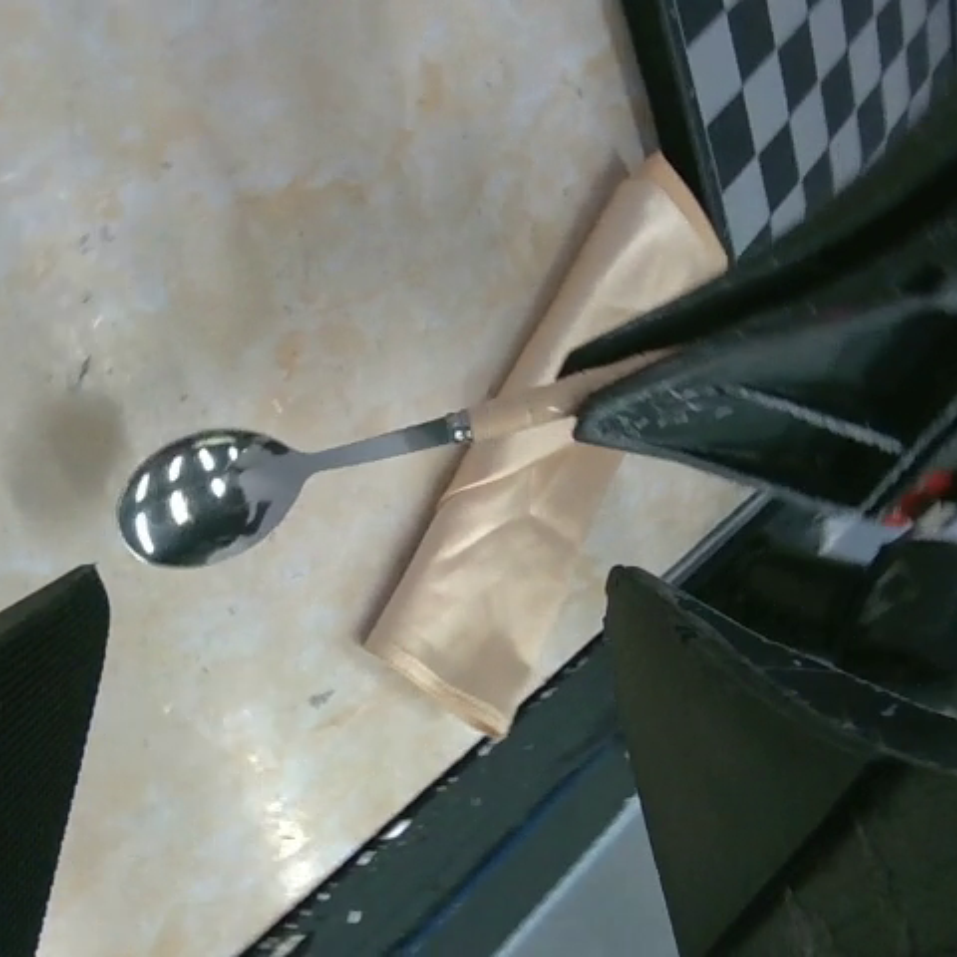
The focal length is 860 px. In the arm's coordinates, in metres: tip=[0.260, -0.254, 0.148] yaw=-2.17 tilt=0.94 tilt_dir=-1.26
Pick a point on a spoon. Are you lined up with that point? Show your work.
Spoon: pixel (210, 493)
Going straight down, the gripper lands at: (112, 500)
Error right in the picture ≈ 0.018 m
Error up in the picture ≈ 0.002 m
Picture right, in the arm's axes = (cos(yaw), sin(yaw)) = (cos(-2.17), sin(-2.17)) = (-0.564, -0.826)
Picture up, in the arm's axes = (-sin(yaw), cos(yaw)) = (0.826, -0.564)
Move = error right · picture right + error up · picture up = 0.018 · (-0.564, -0.826) + 0.002 · (0.826, -0.564) = (-0.008, -0.016) m
Target = tip + move = (0.260, -0.254) + (-0.008, -0.016) = (0.252, -0.270) m
Distance to move = √((-0.008)² + (-0.016)²) = 0.018 m
Lined up (within 0.02 m)? 0.018 < 0.02, so yes
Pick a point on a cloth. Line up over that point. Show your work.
Cloth: pixel (475, 603)
Going straight down, the gripper lands at: (112, 500)
Error right in the picture ≈ 0.163 m
Error up in the picture ≈ -0.067 m
Picture right, in the arm's axes = (cos(yaw), sin(yaw)) = (cos(-2.17), sin(-2.17)) = (-0.564, -0.826)
Picture up, in the arm's axes = (-sin(yaw), cos(yaw)) = (0.826, -0.564)
Move = error right · picture right + error up · picture up = 0.163 · (-0.564, -0.826) + (-0.067) · (0.826, -0.564) = (-0.147, -0.097) m
Target = tip + move = (0.260, -0.254) + (-0.147, -0.097) = (0.113, -0.351) m
Distance to move = √((-0.147)² + (-0.097)²) = 0.176 m
Lined up already (within 0.02 m)? 0.176 ≥ 0.02, so no
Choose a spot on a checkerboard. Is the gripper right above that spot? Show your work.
Checkerboard: pixel (816, 74)
Going straight down, the gripper lands at: (112, 500)
Error right in the picture ≈ 0.399 m
Error up in the picture ≈ 0.176 m
Picture right, in the arm's axes = (cos(yaw), sin(yaw)) = (cos(-2.17), sin(-2.17)) = (-0.564, -0.826)
Picture up, in the arm's axes = (-sin(yaw), cos(yaw)) = (0.826, -0.564)
Move = error right · picture right + error up · picture up = 0.399 · (-0.564, -0.826) + 0.176 · (0.826, -0.564) = (-0.080, -0.429) m
Target = tip + move = (0.260, -0.254) + (-0.080, -0.429) = (0.180, -0.683) m
Distance to move = √((-0.080)² + (-0.429)²) = 0.436 m
Lined up (within 0.02 m)? 0.436 ≥ 0.02, so no
